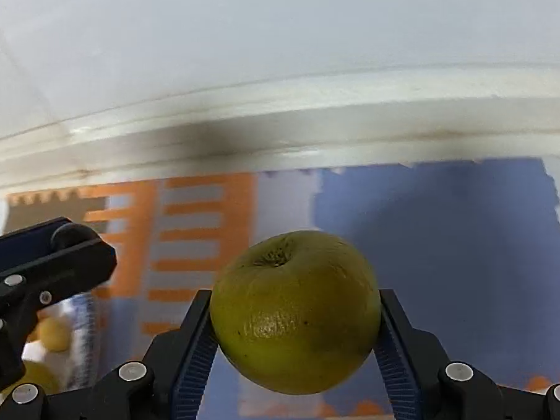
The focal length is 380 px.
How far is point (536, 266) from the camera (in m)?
0.222
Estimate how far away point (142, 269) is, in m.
0.275
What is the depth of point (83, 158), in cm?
33.3
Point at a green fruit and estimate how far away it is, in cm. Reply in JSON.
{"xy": [294, 307], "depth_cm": 9.3}
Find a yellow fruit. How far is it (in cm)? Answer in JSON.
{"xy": [53, 330], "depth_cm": 23.4}
